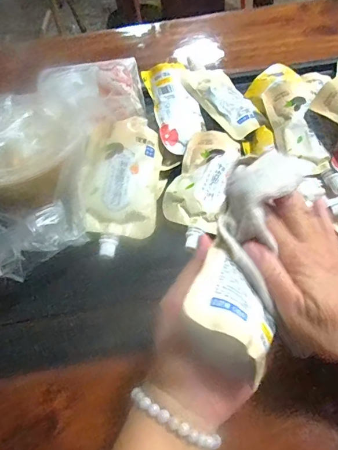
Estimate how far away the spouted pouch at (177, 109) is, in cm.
49.7
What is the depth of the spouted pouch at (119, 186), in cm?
45.2
